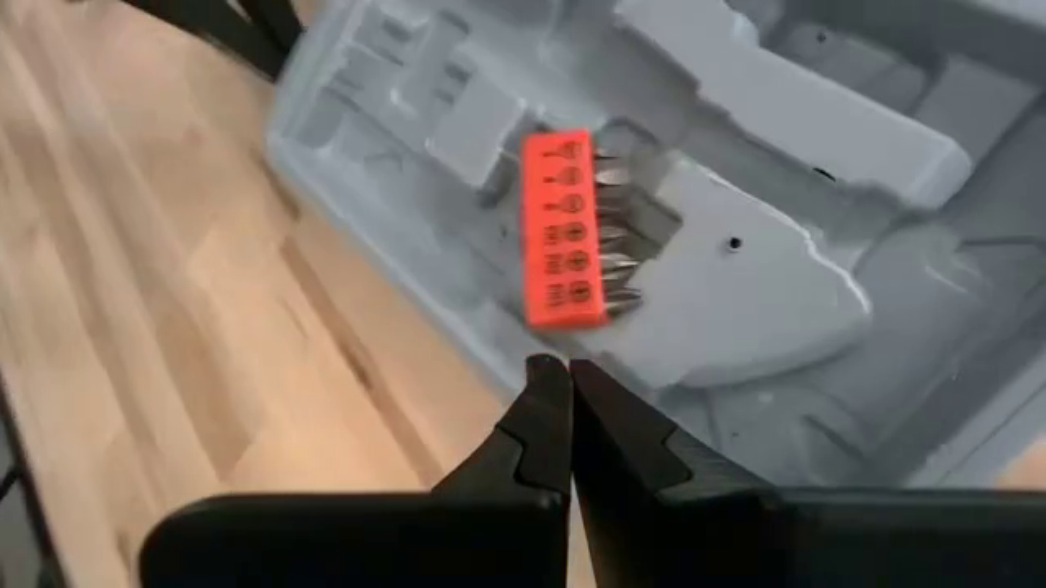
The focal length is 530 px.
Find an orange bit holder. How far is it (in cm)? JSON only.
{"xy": [564, 302], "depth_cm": 11.5}
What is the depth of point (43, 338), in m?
0.306
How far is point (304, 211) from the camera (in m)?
0.204
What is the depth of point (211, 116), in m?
0.236
